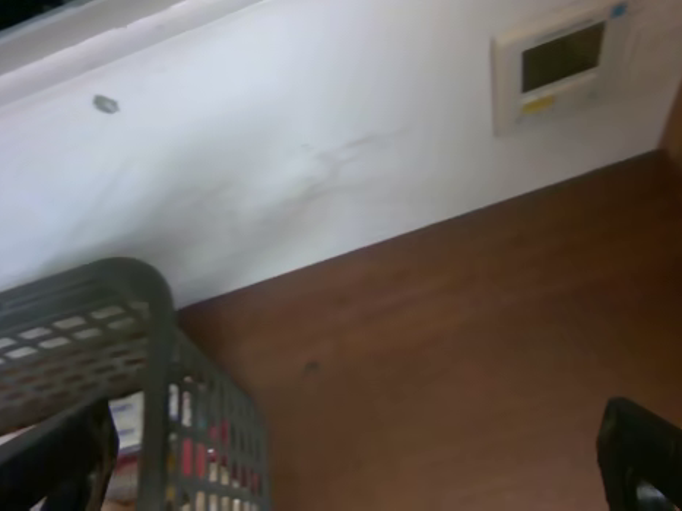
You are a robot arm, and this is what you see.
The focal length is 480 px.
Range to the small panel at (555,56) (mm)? 448
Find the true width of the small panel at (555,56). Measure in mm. 133
